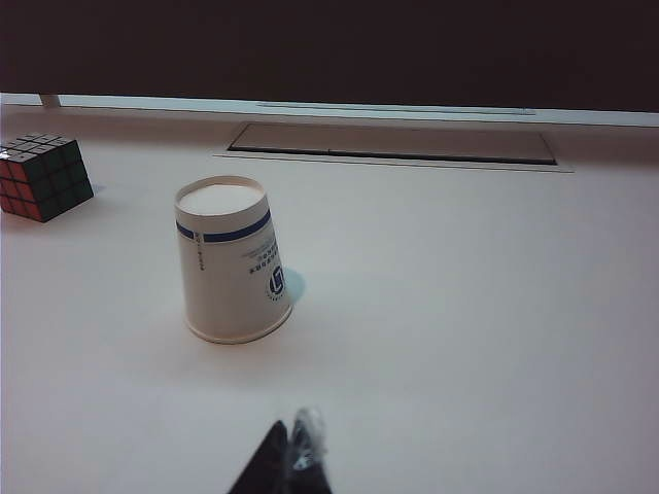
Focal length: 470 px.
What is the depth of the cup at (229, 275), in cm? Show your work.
Actual size ≈ 10.6 cm
Opposite edges: (207, 178), (245, 342)
Apparent size = √((245 - 207)² + (342 - 178)²) = 168 px
Distance from the camera = focal length · actual size / apparent size = 470 · 10.6 / 168 = 29.7 cm
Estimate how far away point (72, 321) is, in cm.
31.4
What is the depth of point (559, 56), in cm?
56.5
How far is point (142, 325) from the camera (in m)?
0.31
